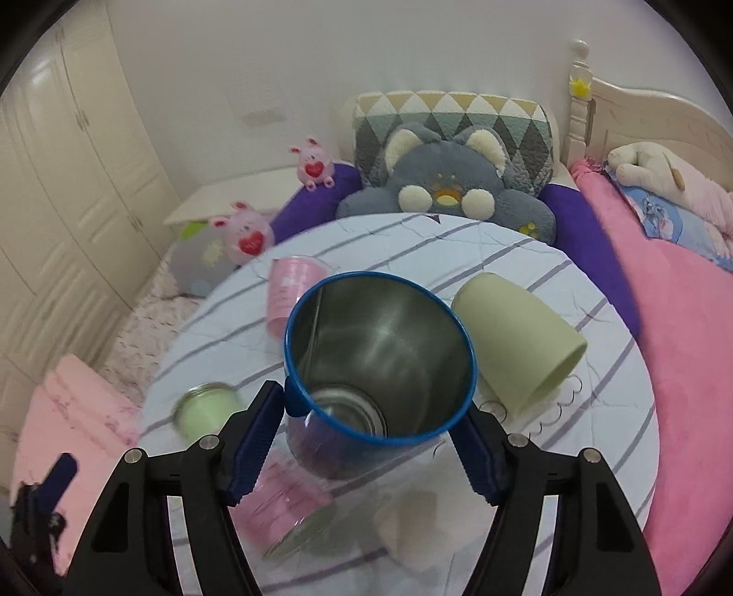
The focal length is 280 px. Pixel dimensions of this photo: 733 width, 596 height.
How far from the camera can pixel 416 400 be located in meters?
0.115

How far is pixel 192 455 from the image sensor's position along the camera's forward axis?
6.2cm

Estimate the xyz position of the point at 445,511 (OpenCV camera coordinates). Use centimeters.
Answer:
(5.9, 13.8, 15.7)

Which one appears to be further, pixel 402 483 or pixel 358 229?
pixel 358 229

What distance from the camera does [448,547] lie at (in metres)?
0.138

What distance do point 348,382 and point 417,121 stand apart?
2.883 ft

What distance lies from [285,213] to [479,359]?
664 mm

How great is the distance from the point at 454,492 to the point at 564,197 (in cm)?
79.2

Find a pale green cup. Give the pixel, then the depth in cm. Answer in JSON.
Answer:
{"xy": [518, 349], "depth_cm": 16.2}

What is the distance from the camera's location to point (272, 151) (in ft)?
3.745

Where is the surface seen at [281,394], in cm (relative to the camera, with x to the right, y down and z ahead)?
(-3.1, 3.1, 10.3)

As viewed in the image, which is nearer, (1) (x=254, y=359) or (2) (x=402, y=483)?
(2) (x=402, y=483)

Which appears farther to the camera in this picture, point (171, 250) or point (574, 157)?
point (171, 250)

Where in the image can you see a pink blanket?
(687,344)

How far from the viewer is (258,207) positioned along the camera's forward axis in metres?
1.008

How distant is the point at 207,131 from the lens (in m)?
1.086

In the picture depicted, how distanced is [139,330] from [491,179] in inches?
56.74

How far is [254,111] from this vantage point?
0.965 metres

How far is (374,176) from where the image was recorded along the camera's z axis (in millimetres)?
842
